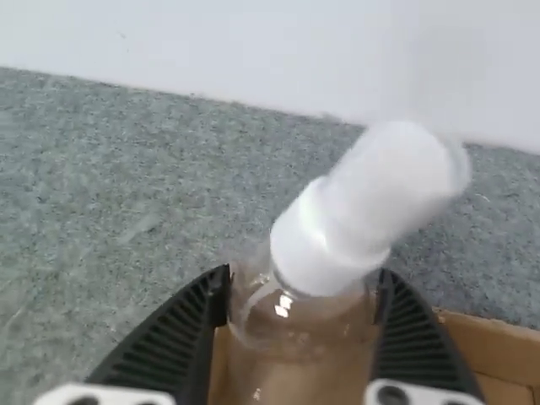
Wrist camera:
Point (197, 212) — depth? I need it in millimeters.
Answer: It's 238 millimeters away.
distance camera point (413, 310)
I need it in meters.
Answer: Point (413, 310) sits about 0.104 meters away.
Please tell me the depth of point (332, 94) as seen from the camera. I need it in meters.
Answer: Roughly 0.268 meters from the viewpoint.
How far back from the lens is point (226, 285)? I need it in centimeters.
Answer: Close to 12.3 centimeters.
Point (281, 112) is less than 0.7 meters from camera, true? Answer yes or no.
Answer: Yes.
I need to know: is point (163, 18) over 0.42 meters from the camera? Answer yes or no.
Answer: No.
